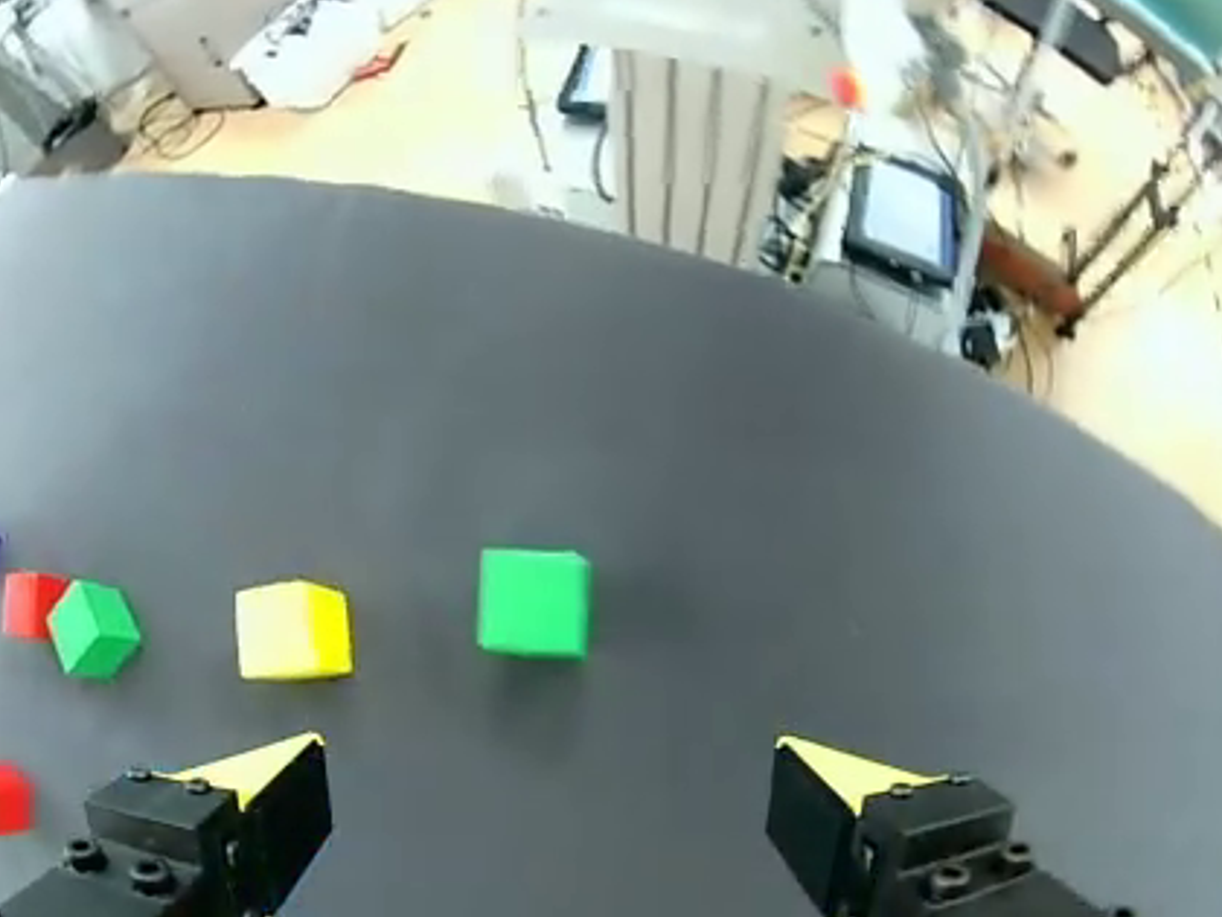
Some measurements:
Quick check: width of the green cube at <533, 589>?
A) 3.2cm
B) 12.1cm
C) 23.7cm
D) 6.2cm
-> A)
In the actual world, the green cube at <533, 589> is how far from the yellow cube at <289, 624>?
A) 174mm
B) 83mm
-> B)
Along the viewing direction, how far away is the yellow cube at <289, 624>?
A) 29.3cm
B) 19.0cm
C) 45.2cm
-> B)
